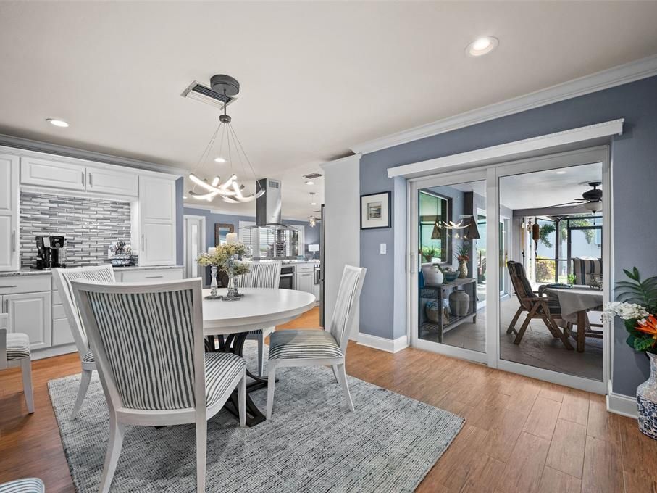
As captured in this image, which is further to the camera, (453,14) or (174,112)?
(174,112)

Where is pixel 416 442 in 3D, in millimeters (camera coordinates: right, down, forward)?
(503, 1125, 1805)

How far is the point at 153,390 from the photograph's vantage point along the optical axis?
4.53ft

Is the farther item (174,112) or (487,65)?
(174,112)

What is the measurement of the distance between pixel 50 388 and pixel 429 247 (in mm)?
3664

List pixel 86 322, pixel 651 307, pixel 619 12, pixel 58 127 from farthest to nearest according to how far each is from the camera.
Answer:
pixel 58 127
pixel 651 307
pixel 619 12
pixel 86 322

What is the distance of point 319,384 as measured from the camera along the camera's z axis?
2.56 meters

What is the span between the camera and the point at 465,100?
259cm

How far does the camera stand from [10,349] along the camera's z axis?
209 cm

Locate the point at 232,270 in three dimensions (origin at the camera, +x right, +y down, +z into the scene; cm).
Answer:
(-73, 19, 241)

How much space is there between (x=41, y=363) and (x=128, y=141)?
2451mm

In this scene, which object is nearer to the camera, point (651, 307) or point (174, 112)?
point (651, 307)

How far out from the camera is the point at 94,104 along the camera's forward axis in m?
2.63

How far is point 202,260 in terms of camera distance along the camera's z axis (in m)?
2.43

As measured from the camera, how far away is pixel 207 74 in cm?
221

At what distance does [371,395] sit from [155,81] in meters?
2.81

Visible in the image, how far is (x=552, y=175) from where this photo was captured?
8.70ft

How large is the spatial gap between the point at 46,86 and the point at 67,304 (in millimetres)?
1642

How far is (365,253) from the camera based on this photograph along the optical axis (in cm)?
375

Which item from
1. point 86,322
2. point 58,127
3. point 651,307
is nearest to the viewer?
point 86,322

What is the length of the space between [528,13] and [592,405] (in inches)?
101

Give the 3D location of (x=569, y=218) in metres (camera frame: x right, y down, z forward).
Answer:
(2.02, -0.23, 2.62)

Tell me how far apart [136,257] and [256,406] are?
3.04m
